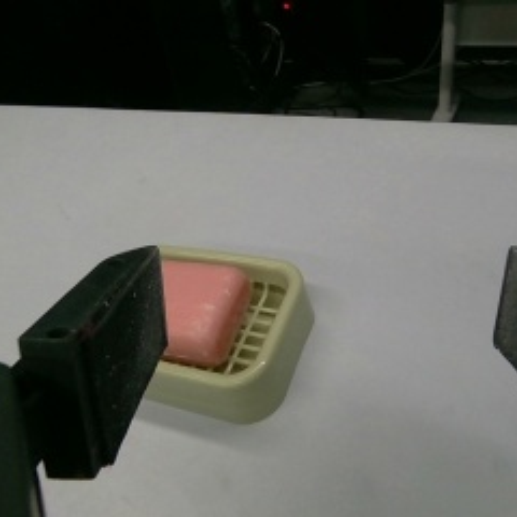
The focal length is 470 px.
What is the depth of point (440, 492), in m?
0.20
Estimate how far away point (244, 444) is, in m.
0.23
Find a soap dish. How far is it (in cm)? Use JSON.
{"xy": [233, 393], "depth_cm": 21.8}
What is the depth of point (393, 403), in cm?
22.8
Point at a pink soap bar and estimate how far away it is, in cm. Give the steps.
Location: (205, 287)
Endpoints: (205, 263), (205, 365)
Size in the image = 365 - 263 = 102 px
Physical size: about 5.6 cm
Distance from the camera = focal length * physical size / size in the image = 470 * 5.6 / 102 = 25.8 cm
